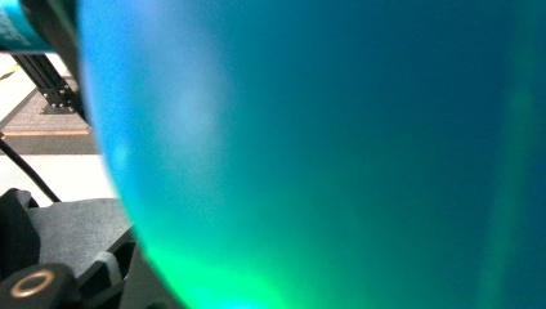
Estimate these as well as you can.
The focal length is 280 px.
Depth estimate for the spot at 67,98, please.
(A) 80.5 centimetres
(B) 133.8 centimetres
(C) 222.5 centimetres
B
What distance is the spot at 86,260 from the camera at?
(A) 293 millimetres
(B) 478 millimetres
A
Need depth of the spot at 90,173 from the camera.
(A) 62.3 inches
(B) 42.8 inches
B
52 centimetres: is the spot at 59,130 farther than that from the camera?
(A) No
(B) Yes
B
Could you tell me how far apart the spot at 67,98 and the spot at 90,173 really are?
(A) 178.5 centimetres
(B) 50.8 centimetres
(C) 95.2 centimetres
B
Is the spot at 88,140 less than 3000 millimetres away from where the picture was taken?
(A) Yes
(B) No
A
